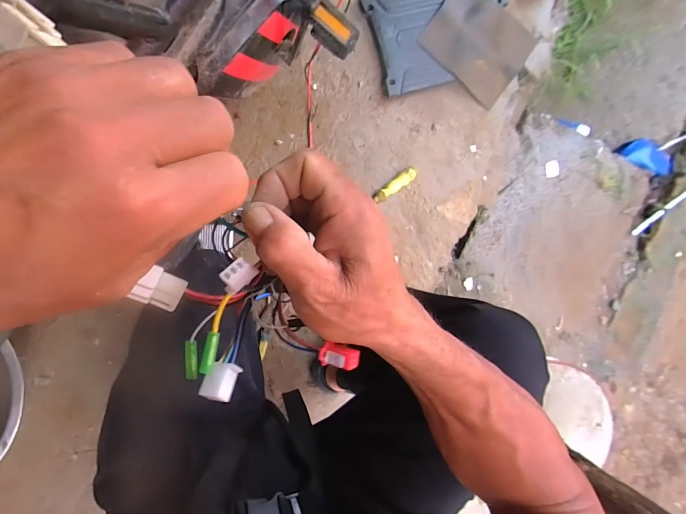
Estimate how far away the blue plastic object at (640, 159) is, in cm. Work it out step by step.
Endpoints: (619, 146), (671, 173)
True span ≈ 18.7 cm
Span in the image = √((671 - 619)² + (173 - 146)²) = 59 px
Focal length ≈ 350 px
Depth = focal length × true span / span in the image = 350 × 18.7 / 59 = 110.9 cm
